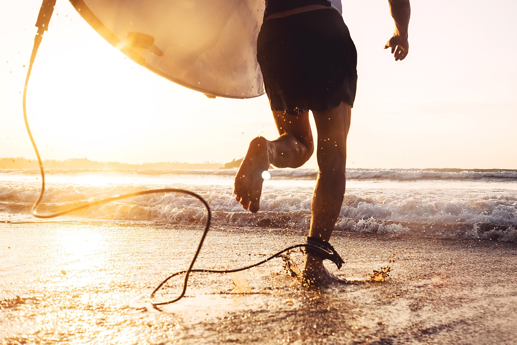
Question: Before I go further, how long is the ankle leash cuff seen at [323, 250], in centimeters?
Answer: 14.9 cm

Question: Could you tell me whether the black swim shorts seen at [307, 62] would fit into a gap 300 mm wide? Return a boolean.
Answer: false

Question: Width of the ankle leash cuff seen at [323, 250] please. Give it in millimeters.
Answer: 57 mm

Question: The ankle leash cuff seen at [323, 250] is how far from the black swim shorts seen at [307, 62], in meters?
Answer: 0.668 m

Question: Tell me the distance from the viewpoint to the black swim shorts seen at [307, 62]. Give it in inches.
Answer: 62.3 in

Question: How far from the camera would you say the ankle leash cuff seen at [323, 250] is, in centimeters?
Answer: 152.2 cm

